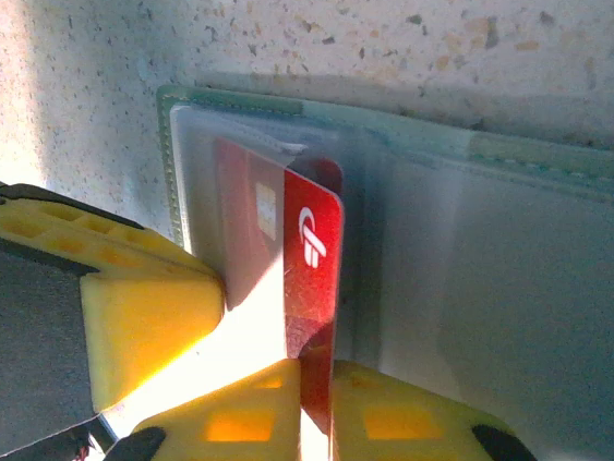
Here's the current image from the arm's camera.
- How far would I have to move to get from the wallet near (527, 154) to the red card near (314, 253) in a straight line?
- It's about 4.0 cm.
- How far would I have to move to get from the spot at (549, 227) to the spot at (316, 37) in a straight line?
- It's about 6.0 cm.
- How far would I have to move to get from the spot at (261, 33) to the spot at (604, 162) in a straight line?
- It's about 7.9 cm.
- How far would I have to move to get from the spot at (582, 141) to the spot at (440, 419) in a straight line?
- It's about 4.7 cm.
